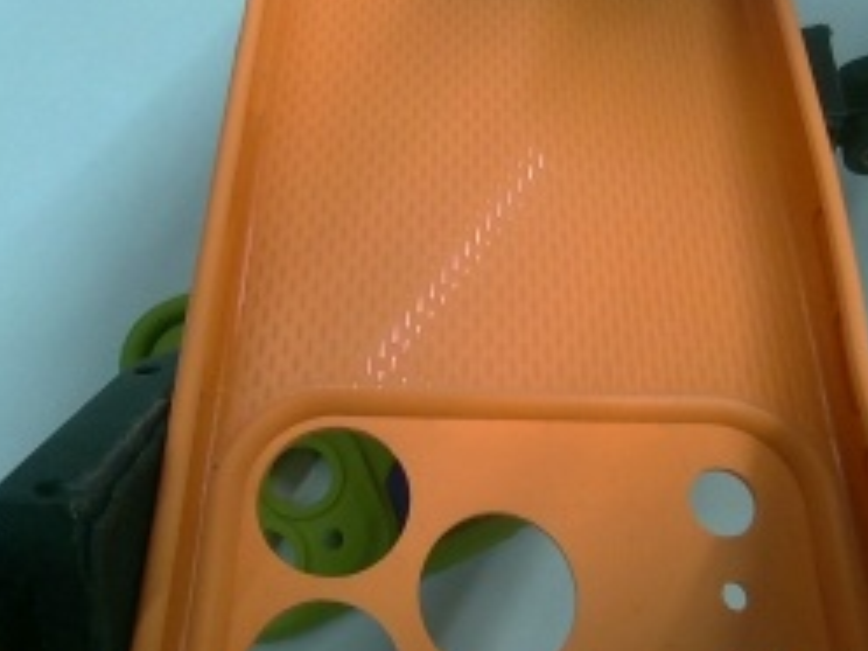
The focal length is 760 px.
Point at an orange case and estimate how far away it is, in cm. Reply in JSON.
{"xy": [526, 281], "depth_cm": 8.6}
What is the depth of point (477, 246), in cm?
8.8
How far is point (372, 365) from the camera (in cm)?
8.1
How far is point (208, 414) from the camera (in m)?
0.075
